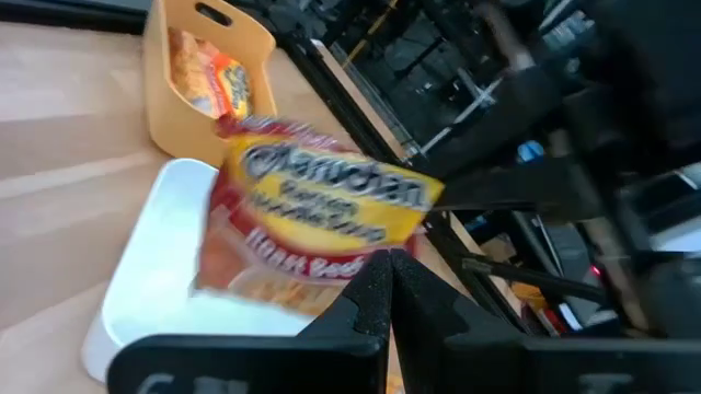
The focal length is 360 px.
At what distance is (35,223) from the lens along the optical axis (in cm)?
23.7

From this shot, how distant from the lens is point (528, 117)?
15.3 cm

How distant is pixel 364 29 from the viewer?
2798 mm

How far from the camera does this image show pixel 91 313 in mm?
233

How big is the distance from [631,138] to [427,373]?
0.132m

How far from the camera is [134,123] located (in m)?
0.334

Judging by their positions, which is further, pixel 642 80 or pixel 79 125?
pixel 79 125

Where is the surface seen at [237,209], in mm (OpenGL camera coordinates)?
(-50, -4, -151)

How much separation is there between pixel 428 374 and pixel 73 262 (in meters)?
0.271

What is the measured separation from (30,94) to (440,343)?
368mm

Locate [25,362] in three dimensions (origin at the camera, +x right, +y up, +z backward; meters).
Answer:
(-0.186, -0.092, -0.200)

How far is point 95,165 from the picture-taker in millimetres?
287

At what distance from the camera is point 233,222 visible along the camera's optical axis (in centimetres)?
15.1

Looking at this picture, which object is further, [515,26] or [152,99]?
[152,99]

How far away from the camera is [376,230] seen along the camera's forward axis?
0.516 ft

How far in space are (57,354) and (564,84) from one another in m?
0.309

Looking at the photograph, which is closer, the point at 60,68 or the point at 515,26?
the point at 515,26

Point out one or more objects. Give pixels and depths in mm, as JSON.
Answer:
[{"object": "orange plastic bin", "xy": [175, 104], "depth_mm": 286}, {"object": "orange packet", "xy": [214, 80], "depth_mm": 380}]
